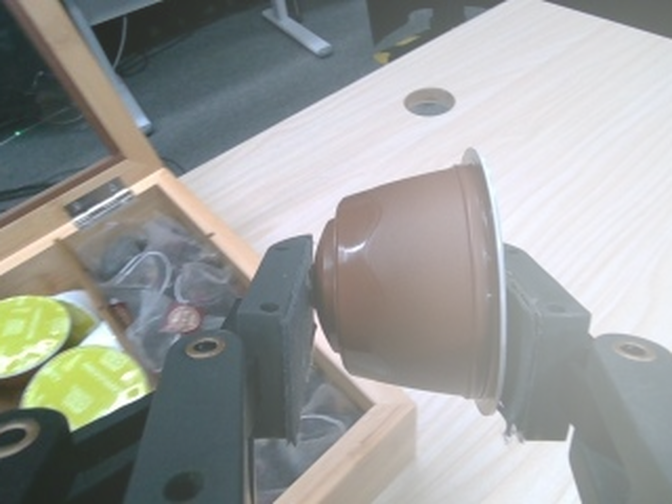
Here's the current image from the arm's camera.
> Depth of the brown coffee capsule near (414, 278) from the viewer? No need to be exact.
approx. 3 inches
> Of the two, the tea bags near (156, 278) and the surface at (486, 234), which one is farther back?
the tea bags near (156, 278)
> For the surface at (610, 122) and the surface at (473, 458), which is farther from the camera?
the surface at (610, 122)
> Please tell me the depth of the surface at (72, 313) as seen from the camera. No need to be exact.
approx. 11 inches
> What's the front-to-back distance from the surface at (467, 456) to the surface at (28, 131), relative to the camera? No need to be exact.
approx. 63 inches
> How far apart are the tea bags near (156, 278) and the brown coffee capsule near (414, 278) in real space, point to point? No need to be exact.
approx. 9 inches
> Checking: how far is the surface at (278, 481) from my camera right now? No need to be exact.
approx. 8 inches
